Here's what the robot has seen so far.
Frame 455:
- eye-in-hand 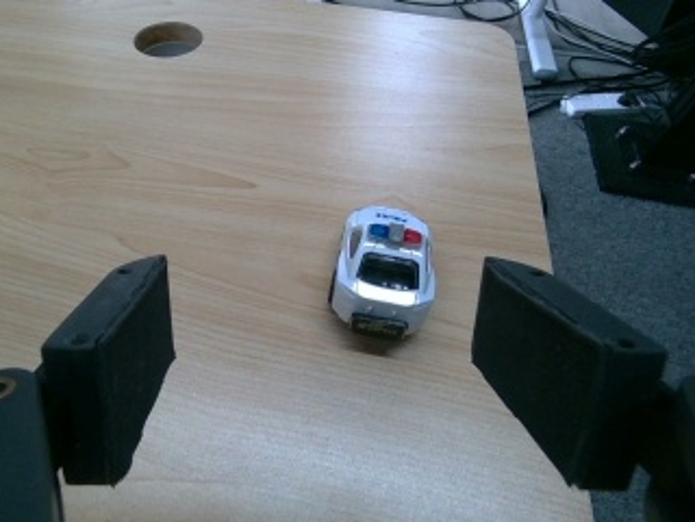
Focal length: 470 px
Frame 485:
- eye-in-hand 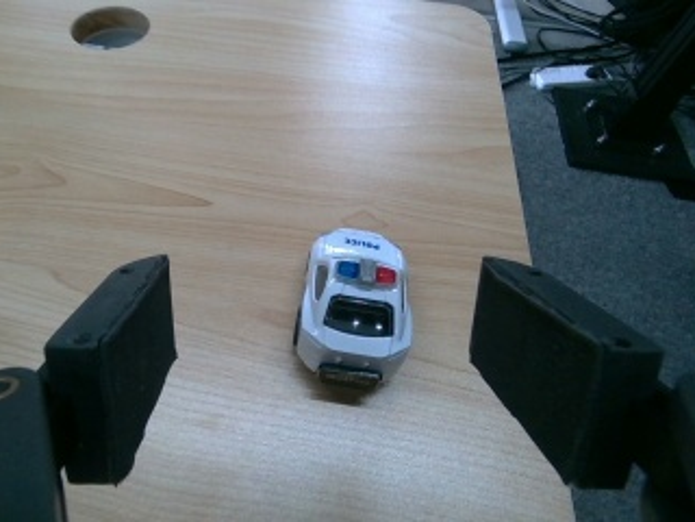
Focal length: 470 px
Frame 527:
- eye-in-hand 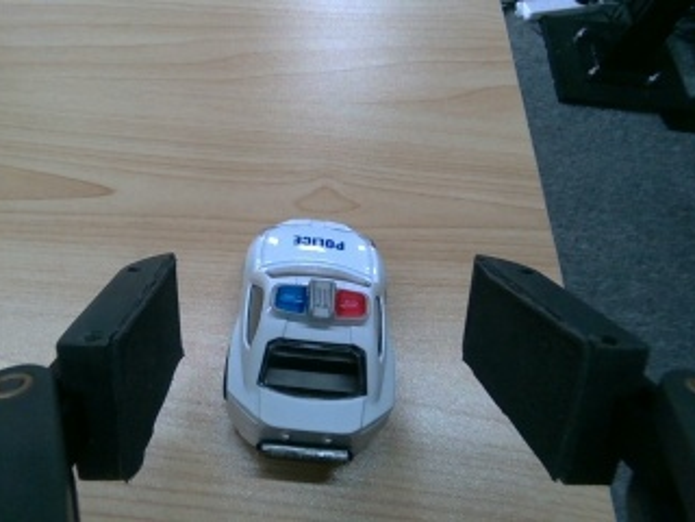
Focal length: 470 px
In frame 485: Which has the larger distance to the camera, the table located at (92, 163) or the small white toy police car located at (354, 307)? The table
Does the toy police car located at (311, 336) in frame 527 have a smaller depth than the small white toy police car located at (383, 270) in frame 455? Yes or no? Yes
